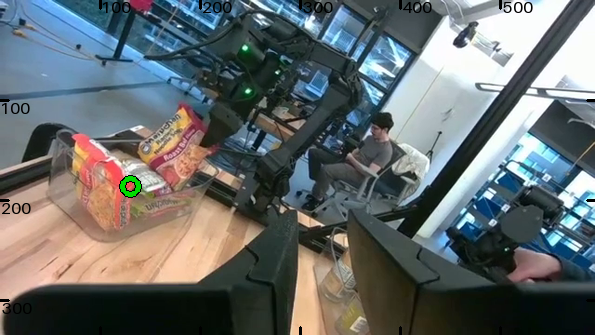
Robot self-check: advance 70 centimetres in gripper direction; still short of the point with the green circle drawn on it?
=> No
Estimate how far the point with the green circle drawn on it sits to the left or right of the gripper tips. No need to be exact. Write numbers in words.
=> Twenty-six centimetres left
